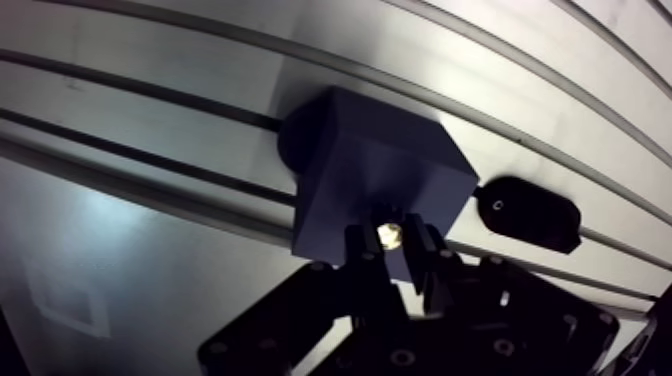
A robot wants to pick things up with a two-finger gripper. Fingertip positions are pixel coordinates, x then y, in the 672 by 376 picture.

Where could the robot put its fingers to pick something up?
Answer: [[520, 245], [551, 176]]

